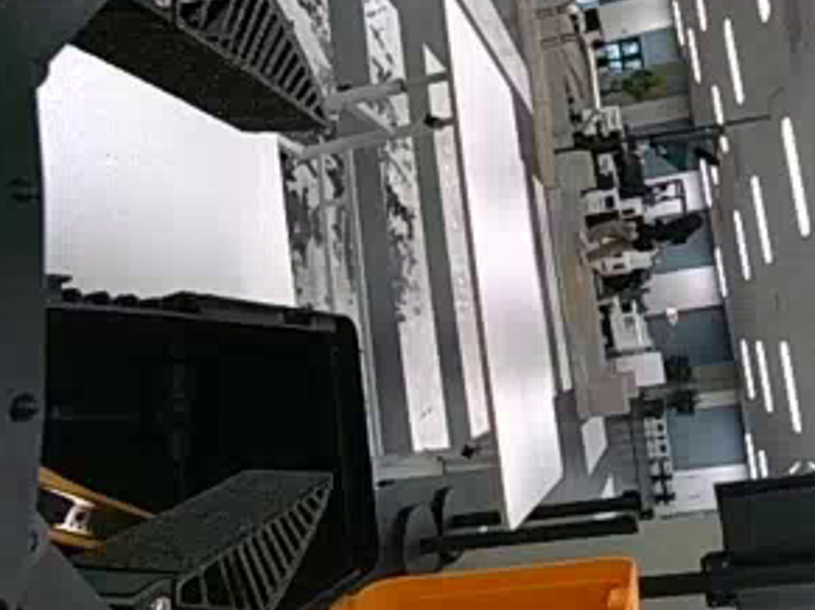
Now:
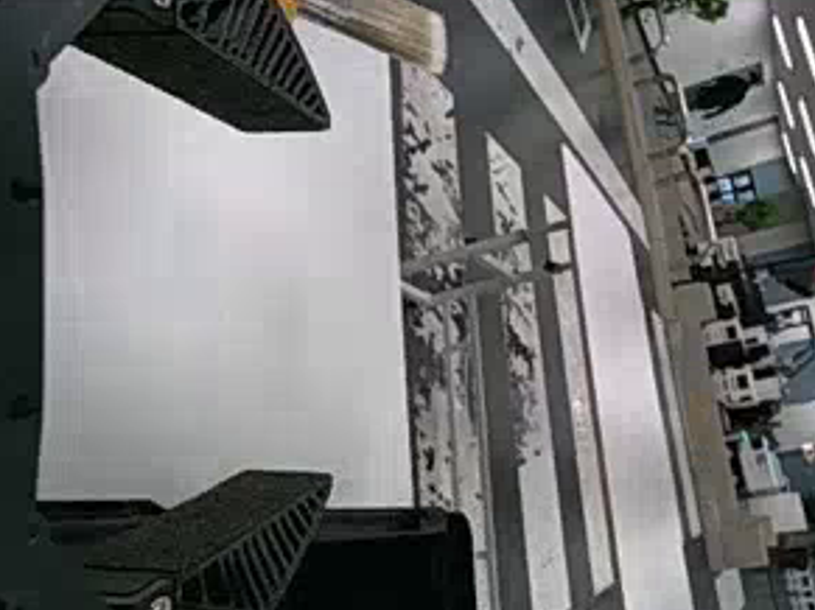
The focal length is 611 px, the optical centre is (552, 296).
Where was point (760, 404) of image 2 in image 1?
[632, 272]
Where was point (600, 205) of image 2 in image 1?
[483, 60]
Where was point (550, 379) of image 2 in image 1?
[430, 239]
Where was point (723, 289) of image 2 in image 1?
[604, 159]
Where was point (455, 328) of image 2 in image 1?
[330, 184]
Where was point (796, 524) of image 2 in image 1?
[656, 379]
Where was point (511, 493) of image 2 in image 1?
[391, 349]
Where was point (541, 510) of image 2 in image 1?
[421, 364]
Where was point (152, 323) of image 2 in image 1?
hidden
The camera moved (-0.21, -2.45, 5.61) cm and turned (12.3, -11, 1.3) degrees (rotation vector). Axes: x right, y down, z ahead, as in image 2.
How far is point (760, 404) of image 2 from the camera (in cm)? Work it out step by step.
Same point in image 1: (632, 272)
Lens distortion: small
Corrected for the turn = (632, 272) rotated by (-12.3, 11, -1.3) degrees = (760, 403)
Disparity in y = 403 - 404 = -1 px, too small to triangulate
Estimated depth: about 932.5 cm
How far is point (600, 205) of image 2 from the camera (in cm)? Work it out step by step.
Same point in image 1: (483, 60)
Lens distortion: small
Corrected for the turn = (483, 60) rotated by (-12.3, 11, -1.3) degrees = (598, 202)
Disparity in y = 202 - 205 = -3 px, too small to triangulate
Estimated depth: about 165.5 cm
